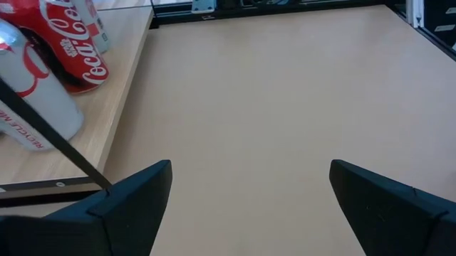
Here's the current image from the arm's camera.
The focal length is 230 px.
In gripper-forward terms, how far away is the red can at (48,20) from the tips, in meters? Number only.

0.152

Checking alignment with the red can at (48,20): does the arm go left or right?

left

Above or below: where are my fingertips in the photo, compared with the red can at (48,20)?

below

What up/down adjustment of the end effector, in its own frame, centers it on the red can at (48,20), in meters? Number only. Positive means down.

-0.080

